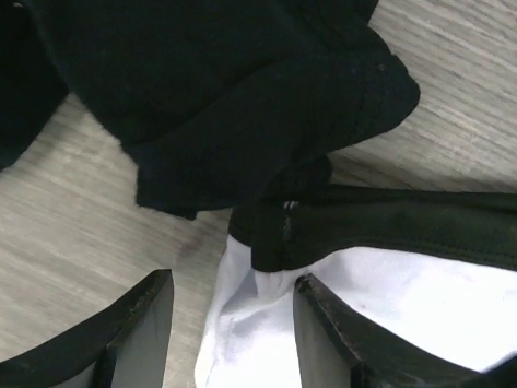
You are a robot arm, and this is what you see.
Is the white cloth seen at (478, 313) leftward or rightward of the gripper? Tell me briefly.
My answer: right.
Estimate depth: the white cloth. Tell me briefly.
Estimated at 147 mm.
